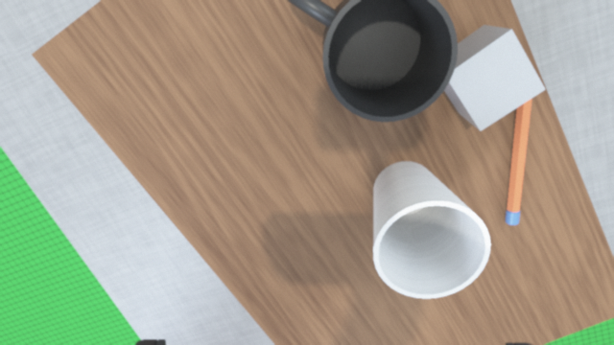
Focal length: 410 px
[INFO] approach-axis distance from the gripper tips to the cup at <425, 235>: 17.5 centimetres.
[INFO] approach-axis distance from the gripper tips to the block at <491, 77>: 15.9 centimetres.
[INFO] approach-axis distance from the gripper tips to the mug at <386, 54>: 20.3 centimetres.
